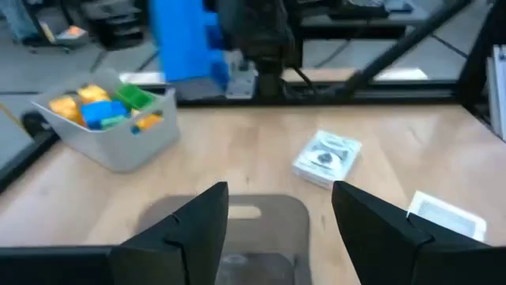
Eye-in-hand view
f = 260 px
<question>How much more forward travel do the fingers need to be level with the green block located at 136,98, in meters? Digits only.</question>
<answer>0.32</answer>
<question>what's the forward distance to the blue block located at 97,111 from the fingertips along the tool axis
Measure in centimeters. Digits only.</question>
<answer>28</answer>
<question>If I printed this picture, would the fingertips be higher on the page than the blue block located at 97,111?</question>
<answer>no</answer>
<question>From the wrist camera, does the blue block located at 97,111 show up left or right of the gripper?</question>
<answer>left</answer>
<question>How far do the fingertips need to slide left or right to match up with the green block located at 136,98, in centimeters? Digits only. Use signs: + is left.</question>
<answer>+20</answer>
